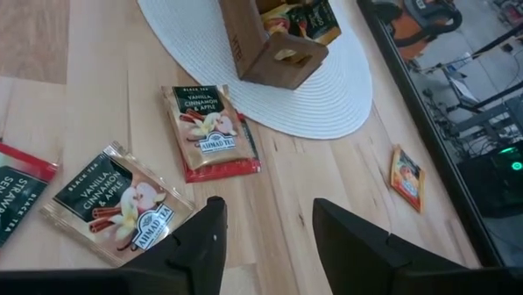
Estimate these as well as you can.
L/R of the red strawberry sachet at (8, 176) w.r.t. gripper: left
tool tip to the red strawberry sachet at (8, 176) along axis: 2.1 in
